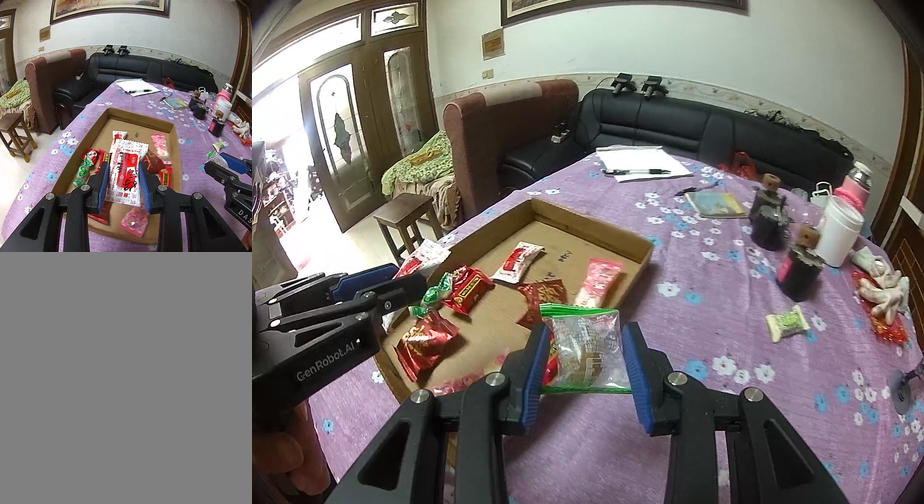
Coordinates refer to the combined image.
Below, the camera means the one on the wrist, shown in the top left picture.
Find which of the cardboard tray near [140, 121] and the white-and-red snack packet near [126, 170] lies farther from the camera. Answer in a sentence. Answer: Of the cardboard tray near [140, 121] and the white-and-red snack packet near [126, 170], the camera is farther from the cardboard tray.
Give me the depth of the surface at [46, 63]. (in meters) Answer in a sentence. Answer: The camera sees the surface at [46, 63] at a depth of 0.852 m.
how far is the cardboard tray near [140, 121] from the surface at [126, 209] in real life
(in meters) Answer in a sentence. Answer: The vector from the surface at [126, 209] to the cardboard tray near [140, 121] has a length of 0.239 m.
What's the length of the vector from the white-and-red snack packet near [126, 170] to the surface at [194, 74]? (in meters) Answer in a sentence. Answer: The Euclidean distance from the white-and-red snack packet near [126, 170] to the surface at [194, 74] measures 1.636 m.
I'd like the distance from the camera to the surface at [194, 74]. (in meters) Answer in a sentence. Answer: Along the camera's viewing axis, the surface at [194, 74] is 1.266 m out.
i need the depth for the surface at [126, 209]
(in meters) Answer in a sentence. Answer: Seen from the camera, the surface at [126, 209] lies at a depth of 0.168 m.
